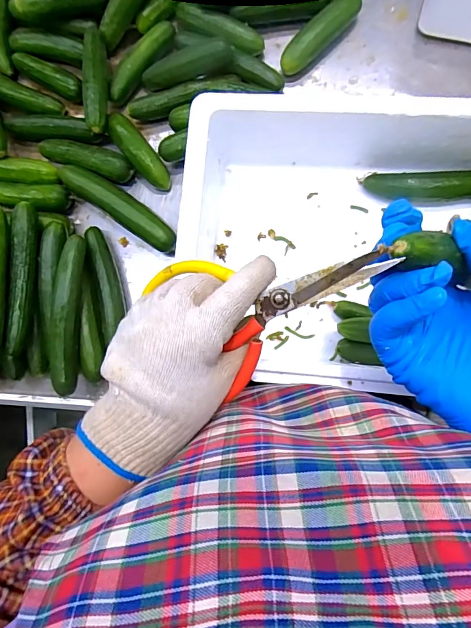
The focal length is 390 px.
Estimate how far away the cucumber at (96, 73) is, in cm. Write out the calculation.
Opposite edges: (95, 26), (95, 134)
Physical size ≈ 13.2 cm
Apparent size = 134 - 26 = 108 px
Depth = focal length * physical size / apparent size = 390 * 13.2 / 108 = 47.7 cm
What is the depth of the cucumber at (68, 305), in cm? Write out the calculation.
Opposite edges: (70, 236), (60, 396)
Physical size ≈ 19.0 cm
Apparent size = sqrt((70 - 60)^2 + (396 - 236)^2) = 160 px
Depth = focal length * physical size / apparent size = 390 * 19.0 / 160 = 46.3 cm
